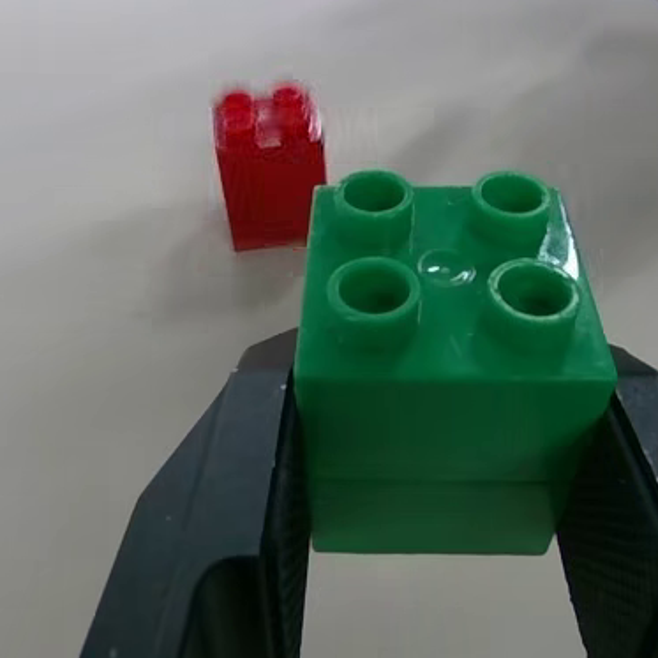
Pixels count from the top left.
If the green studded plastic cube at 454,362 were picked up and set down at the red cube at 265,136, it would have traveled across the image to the left.
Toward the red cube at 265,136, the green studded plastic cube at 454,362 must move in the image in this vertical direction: up.
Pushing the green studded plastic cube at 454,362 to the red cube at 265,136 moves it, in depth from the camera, farther
